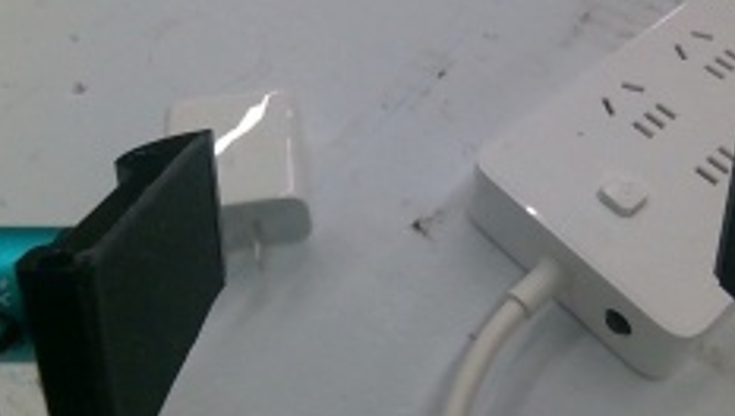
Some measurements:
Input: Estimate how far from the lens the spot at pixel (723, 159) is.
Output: That's 21.5 cm.
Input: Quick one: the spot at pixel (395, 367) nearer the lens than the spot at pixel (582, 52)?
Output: yes
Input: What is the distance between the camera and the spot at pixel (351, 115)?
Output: The depth is 27.2 cm.
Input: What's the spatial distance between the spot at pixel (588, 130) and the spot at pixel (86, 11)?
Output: I get 23.1 cm.
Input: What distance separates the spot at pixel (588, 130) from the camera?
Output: The camera is 22.3 cm from the spot at pixel (588, 130).
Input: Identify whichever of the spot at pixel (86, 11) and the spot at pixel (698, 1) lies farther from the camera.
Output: The spot at pixel (86, 11).
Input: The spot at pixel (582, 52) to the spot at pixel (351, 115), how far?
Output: They're about 10.4 cm apart.
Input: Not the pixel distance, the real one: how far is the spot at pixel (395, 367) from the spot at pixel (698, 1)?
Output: The distance is about 18.5 cm.
